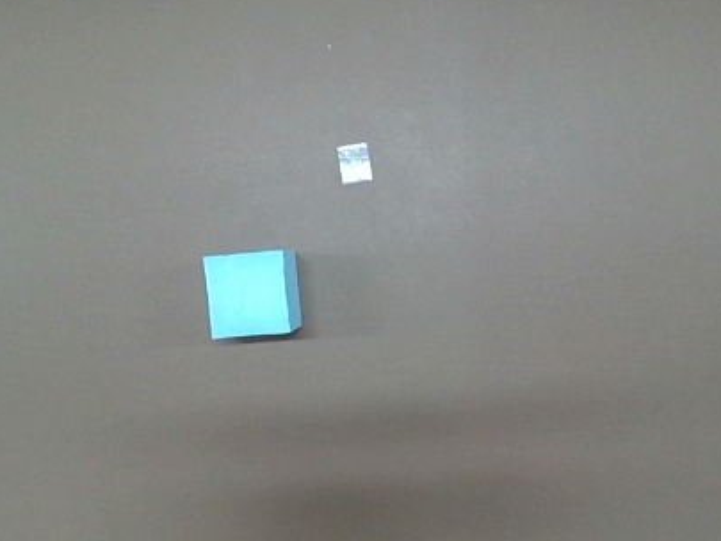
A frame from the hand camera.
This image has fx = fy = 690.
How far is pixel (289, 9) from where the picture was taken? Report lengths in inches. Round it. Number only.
22
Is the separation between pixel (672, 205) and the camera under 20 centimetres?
no
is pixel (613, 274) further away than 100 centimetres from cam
no
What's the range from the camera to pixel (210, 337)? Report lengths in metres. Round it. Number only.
0.56
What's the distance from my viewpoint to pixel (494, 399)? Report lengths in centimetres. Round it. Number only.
55
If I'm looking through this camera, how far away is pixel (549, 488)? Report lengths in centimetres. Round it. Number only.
55
